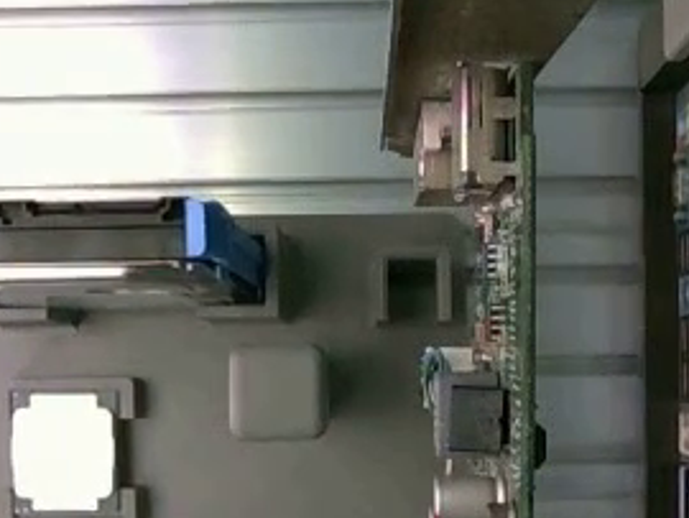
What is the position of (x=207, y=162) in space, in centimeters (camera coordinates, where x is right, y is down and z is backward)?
(-6.0, -4.2, -46.1)

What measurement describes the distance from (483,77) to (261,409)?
185 mm

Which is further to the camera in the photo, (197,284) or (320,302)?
(320,302)

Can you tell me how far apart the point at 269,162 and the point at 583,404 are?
6.95 inches

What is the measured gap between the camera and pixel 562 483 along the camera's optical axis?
436 millimetres

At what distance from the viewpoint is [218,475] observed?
1.437ft

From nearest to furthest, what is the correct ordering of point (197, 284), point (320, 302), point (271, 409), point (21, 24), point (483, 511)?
1. point (483, 511)
2. point (271, 409)
3. point (197, 284)
4. point (320, 302)
5. point (21, 24)

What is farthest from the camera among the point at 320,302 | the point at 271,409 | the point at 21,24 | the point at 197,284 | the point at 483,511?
the point at 21,24

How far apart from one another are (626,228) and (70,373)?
0.254 metres

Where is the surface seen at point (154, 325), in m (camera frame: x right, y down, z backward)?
(-0.083, 0.030, -0.446)

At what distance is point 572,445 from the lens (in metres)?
0.437

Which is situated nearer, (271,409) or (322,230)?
(271,409)

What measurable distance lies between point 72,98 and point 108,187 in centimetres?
4.3

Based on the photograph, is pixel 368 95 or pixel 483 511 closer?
pixel 483 511

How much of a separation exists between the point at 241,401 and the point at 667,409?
20.7 centimetres

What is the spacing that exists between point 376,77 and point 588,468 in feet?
0.648

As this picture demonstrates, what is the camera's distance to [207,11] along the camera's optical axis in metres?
0.468

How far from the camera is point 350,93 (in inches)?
18.10

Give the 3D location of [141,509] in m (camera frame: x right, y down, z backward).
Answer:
(-0.089, 0.110, -0.436)

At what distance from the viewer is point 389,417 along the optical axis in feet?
1.437

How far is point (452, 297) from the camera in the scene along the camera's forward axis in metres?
0.442

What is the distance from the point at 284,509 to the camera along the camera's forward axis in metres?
0.435

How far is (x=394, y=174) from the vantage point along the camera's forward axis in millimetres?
454
